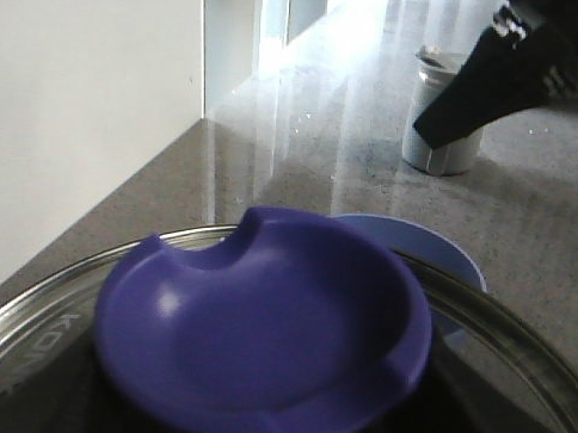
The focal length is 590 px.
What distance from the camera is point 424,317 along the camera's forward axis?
0.10 m

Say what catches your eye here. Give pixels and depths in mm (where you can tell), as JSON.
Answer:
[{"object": "white container", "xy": [420, 153]}, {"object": "lid", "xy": [260, 333], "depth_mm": 108}]

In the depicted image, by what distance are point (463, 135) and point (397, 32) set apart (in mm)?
954

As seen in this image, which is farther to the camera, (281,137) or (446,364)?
(281,137)

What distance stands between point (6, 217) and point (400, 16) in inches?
45.13

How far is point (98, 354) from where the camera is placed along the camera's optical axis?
9.7 cm

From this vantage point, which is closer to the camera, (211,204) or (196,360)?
(196,360)

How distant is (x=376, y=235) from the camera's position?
0.49 meters

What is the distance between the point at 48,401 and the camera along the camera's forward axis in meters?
0.09

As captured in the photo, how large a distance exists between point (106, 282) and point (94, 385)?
0.02m

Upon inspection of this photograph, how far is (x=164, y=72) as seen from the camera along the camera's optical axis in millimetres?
672

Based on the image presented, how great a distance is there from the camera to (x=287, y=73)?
0.98 meters

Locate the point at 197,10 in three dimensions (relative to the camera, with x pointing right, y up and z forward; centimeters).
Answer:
(-11.4, 25.9, 72.4)

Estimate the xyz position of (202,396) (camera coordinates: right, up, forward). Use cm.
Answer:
(-1.4, -2.9, 9.7)

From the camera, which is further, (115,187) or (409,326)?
(115,187)

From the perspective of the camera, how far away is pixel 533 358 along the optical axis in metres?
0.18

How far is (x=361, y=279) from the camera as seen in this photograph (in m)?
0.11

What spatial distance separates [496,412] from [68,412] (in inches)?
2.60
